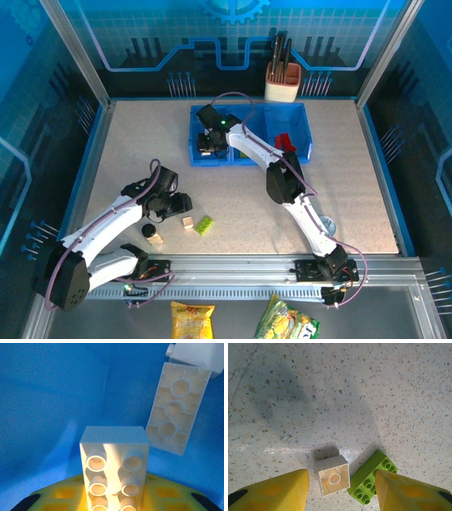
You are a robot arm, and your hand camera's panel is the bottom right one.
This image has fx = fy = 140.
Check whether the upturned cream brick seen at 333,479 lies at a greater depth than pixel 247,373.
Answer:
Yes
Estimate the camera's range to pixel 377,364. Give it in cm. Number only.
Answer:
14.5
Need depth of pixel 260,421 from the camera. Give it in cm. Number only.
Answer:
12.2
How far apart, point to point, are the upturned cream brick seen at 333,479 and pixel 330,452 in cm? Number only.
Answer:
3.0
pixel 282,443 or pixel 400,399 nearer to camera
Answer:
pixel 282,443
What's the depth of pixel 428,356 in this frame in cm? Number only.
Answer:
16.5
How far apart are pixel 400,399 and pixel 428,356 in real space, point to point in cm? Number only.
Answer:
6.2
